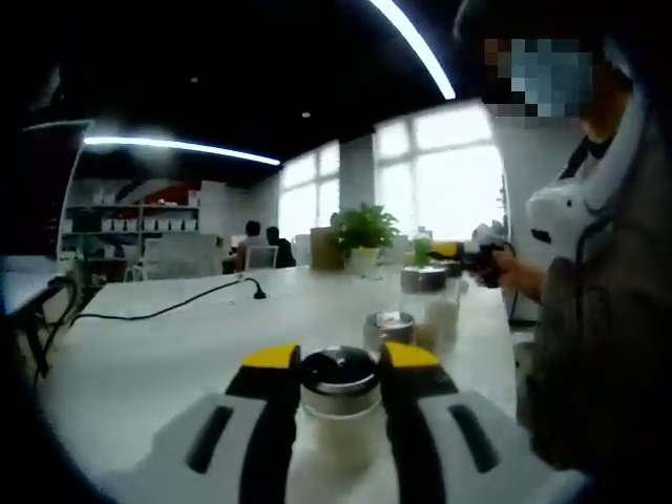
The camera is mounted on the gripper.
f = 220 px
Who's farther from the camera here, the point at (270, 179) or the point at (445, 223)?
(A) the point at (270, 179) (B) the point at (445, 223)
A
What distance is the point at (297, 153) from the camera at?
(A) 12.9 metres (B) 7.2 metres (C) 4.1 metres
C
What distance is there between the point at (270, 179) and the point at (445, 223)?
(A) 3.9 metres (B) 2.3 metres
A
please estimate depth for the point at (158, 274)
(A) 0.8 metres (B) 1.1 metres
B
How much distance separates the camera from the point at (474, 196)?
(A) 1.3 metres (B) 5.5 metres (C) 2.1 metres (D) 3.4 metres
C
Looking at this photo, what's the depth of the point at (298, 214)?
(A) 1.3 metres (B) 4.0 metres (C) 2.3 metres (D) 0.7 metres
B
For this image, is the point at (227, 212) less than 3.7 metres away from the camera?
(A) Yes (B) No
B
